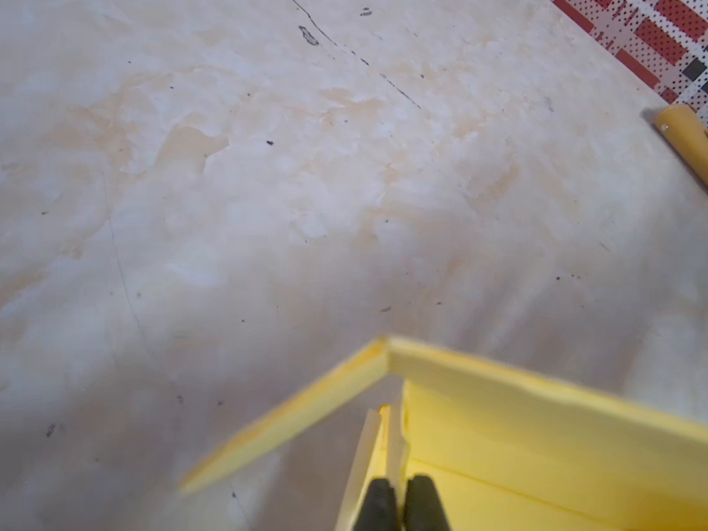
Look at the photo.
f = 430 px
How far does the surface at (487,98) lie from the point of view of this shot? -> Its depth is about 377 mm.
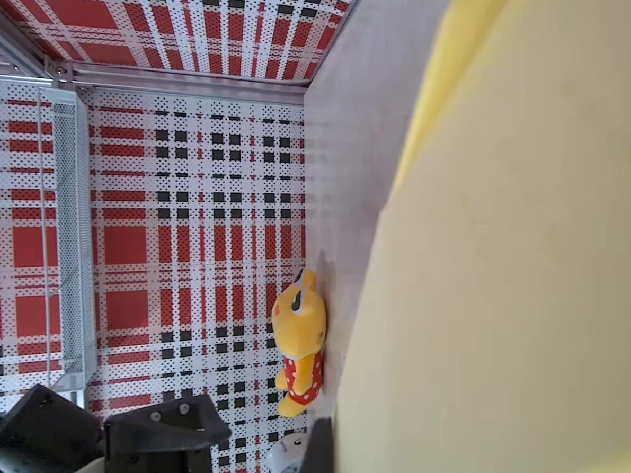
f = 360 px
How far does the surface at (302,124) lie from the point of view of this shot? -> Its depth is about 767 mm.
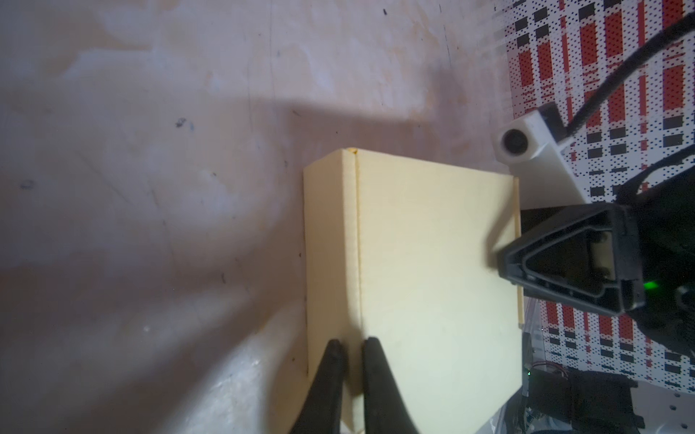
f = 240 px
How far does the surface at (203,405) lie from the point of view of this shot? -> Its depth is about 91 mm.
